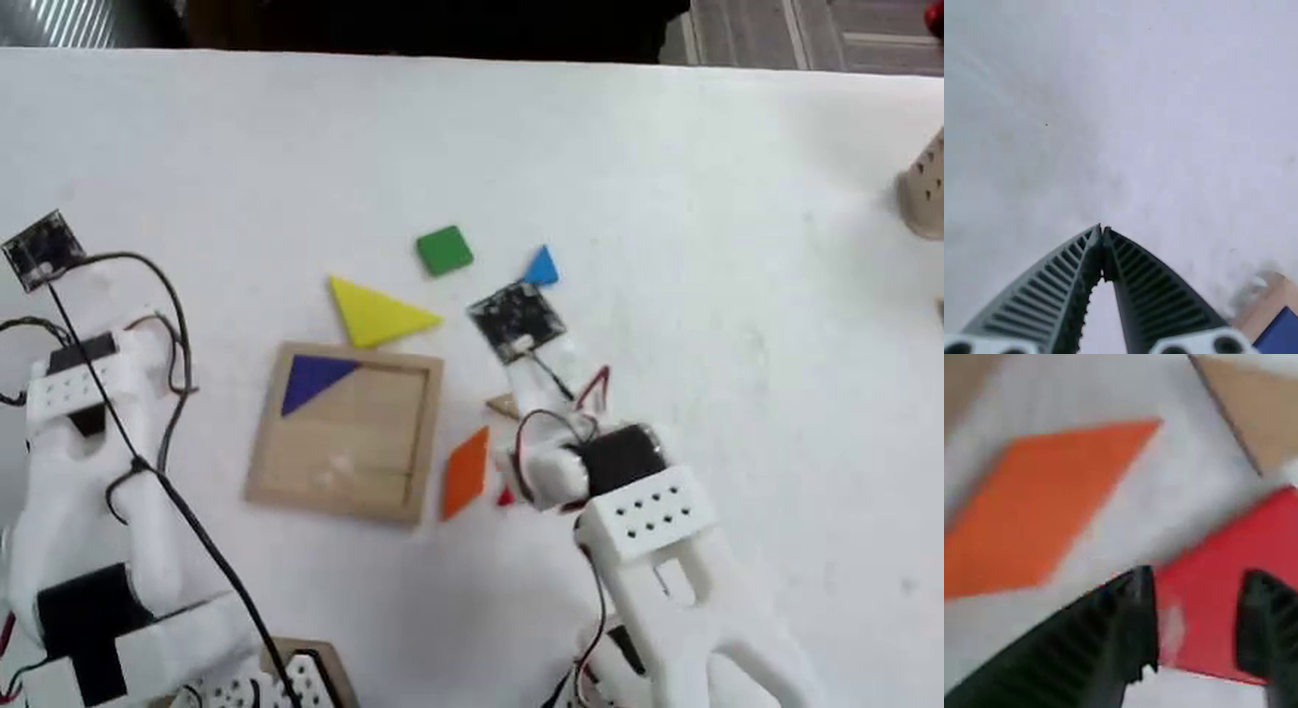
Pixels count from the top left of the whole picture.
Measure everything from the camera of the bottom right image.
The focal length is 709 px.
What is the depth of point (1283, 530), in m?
0.182
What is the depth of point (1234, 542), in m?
0.181
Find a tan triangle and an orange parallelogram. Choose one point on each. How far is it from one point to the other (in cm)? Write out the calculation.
Tan triangle: pixel (1281, 411), depth ≈ 18.3 cm
Orange parallelogram: pixel (1034, 508), depth ≈ 18.1 cm
Offset across the image ≈ 6.8 cm
Depth offset = 18.3 - 18.1 = 0.2 cm
Total distance = sqrt(offset across the image^2 + depth offset^2) = sqrt(6.8^2 + 0.2^2) = 6.8 cm
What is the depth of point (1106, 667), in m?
0.106
